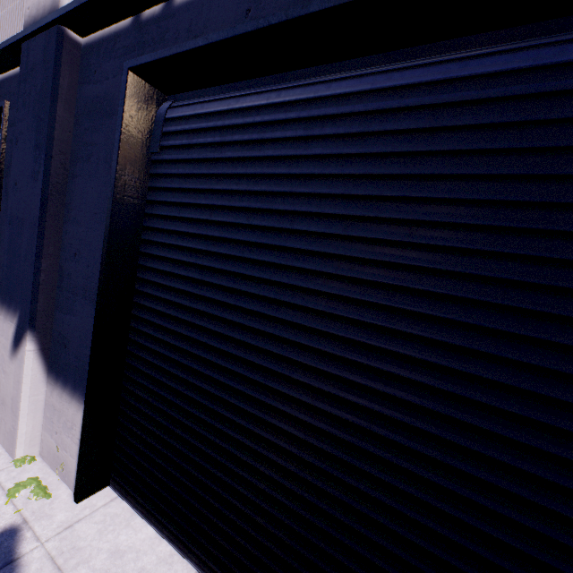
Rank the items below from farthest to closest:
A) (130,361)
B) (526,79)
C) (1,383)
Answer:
(1,383)
(130,361)
(526,79)

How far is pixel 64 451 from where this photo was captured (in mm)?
3246

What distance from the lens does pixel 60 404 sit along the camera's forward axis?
3.30m

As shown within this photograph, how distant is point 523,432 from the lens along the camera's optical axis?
1478 mm

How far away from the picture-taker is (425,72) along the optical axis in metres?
1.73

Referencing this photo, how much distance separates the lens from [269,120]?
89.2 inches

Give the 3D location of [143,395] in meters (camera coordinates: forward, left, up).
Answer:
(3.01, 1.50, -1.14)

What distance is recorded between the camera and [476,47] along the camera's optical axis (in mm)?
1669

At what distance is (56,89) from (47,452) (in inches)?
163

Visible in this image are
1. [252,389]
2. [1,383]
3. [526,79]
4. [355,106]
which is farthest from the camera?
[1,383]

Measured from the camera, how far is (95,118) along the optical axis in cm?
298

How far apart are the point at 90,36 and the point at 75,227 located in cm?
203

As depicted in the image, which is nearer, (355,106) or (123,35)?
(355,106)

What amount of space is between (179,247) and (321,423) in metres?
2.00

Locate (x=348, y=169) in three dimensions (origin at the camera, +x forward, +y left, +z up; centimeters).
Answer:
(195, -42, 79)

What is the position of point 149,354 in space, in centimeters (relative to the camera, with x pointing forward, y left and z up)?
(296, 141, -70)

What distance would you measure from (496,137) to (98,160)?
3399 millimetres

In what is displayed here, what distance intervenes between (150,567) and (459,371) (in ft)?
10.3

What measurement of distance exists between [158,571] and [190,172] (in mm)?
3607

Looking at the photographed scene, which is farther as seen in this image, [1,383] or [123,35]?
[1,383]

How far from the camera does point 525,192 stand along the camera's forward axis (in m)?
1.48

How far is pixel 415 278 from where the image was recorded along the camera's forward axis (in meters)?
1.73

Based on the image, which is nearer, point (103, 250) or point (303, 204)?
point (303, 204)
